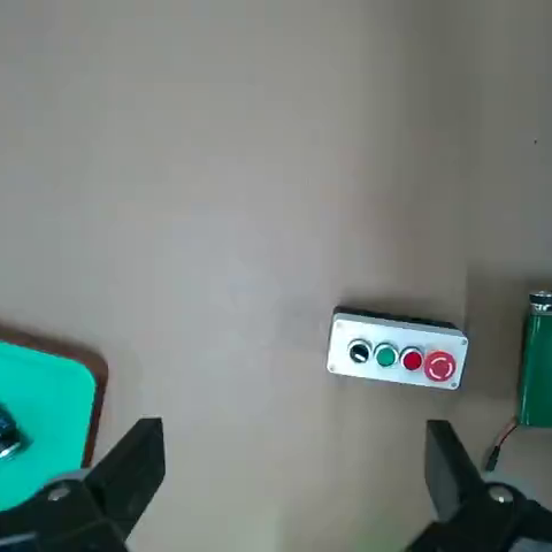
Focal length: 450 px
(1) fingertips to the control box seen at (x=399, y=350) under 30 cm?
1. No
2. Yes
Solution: 1. No
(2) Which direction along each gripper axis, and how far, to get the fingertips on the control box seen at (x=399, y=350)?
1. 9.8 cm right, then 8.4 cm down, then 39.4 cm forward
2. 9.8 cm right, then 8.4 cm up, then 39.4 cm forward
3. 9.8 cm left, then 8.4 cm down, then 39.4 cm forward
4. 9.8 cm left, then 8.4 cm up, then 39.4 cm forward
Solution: 1. 9.8 cm right, then 8.4 cm down, then 39.4 cm forward
